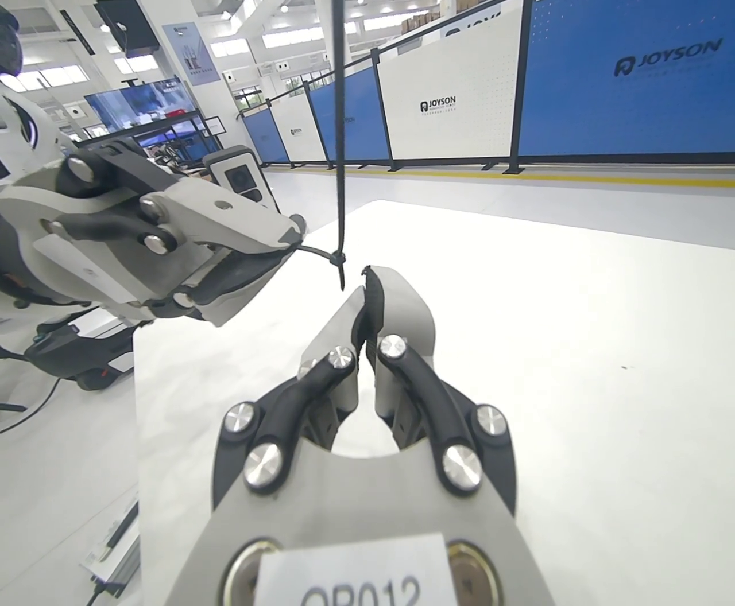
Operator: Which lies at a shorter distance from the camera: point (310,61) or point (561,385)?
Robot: point (561,385)
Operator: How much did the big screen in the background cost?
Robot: I can't tell what the screen cost from a photo.
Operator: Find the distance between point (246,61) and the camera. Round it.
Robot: 4.4 metres
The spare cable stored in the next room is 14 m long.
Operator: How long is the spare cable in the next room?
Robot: 14 m long
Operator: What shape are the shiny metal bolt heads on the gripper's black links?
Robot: The bolt heads are round.
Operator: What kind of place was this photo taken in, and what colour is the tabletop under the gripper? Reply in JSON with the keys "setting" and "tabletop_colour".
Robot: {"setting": "large indoor hall", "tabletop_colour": "white"}
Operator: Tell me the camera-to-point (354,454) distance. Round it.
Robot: 0.2 metres
